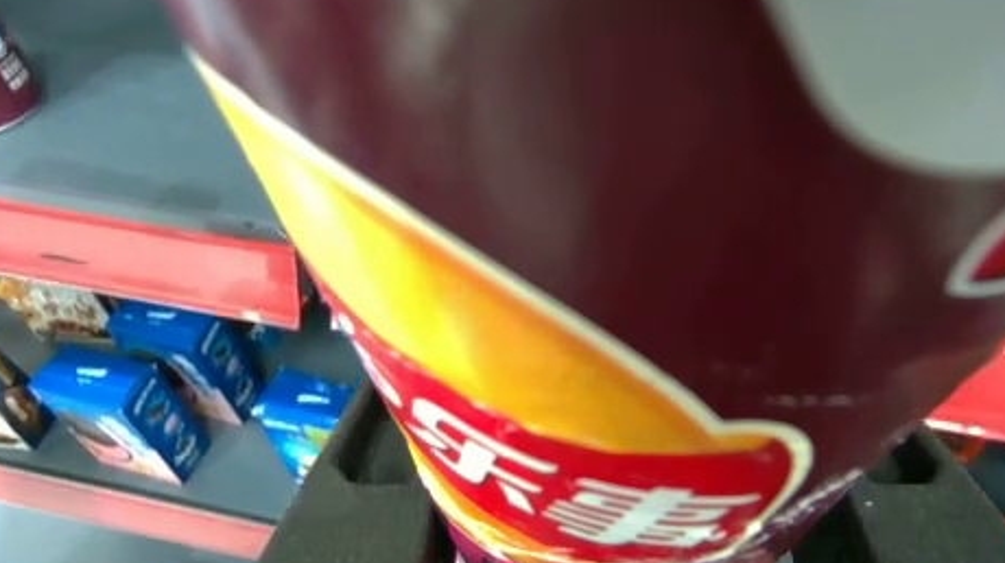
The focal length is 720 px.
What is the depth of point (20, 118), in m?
0.389
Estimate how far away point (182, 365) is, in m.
0.640
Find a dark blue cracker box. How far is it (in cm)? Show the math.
Pixel: (101, 389)
Edge pixels: (65, 346), (184, 476)
Apparent span = √((184 − 65)² + (476 − 346)²) = 176 px
Physical span ≈ 15.9 cm
Depth = focal length × physical span ÷ apparent span = 720 × 15.9 ÷ 176 = 65.0 cm
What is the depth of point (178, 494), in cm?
68.2
